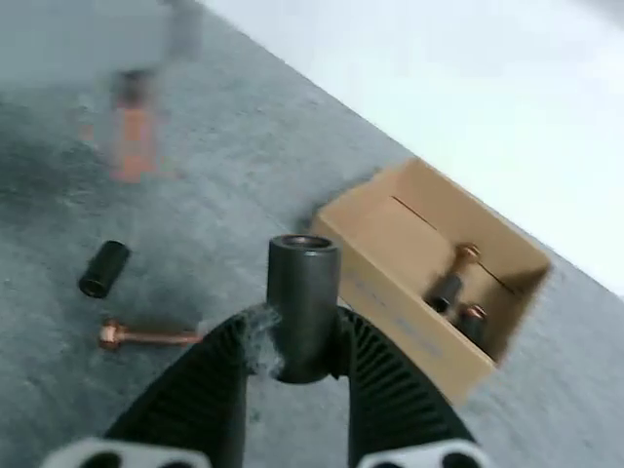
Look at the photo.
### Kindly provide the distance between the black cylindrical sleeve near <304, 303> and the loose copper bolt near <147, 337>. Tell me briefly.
They're about 18.6 cm apart.

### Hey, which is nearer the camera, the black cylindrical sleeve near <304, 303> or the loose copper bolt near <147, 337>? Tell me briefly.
the black cylindrical sleeve

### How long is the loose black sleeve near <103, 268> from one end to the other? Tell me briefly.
Best guess, 3.9 cm.

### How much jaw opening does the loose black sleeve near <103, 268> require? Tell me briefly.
The loose black sleeve near <103, 268>: about 1.9 cm.

